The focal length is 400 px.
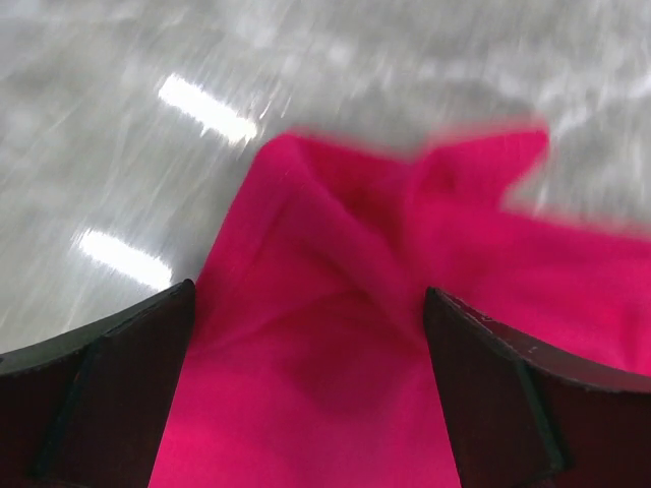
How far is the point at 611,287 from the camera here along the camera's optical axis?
0.540 feet

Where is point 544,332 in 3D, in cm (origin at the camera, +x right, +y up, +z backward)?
(9.1, -3.6, -16.3)

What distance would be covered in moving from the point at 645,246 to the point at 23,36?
0.832 feet

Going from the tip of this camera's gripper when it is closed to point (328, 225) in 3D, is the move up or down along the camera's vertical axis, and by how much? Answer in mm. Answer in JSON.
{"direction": "up", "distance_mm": 26}

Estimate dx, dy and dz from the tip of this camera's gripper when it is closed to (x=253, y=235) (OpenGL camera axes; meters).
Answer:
(-0.021, 0.022, -0.002)

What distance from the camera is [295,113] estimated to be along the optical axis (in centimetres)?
15.2

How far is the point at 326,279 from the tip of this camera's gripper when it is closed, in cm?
1.0

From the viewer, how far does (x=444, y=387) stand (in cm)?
12.2

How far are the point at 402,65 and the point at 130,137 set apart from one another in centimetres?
10.7

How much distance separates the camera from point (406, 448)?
0.165m

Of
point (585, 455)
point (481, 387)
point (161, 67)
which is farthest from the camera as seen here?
point (161, 67)

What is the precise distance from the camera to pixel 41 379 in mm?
69

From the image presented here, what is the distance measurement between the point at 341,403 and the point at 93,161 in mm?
135

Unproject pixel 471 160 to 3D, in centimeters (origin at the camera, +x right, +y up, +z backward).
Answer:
(5.8, 3.4, -15.7)

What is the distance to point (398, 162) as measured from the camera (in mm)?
157

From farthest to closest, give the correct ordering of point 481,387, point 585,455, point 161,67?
point 161,67
point 481,387
point 585,455

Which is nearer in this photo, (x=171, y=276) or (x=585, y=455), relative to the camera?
(x=585, y=455)

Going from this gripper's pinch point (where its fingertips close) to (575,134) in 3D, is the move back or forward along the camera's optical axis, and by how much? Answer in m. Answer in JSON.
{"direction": "forward", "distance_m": 0.018}

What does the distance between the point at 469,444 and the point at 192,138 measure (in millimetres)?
135

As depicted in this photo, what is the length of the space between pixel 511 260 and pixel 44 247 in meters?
0.184

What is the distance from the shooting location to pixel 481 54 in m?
0.156

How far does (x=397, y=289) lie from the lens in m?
0.152

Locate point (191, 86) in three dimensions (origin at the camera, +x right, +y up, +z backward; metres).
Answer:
(-0.049, 0.059, -0.146)

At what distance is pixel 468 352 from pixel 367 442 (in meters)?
0.085

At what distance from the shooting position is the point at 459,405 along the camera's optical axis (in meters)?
0.109
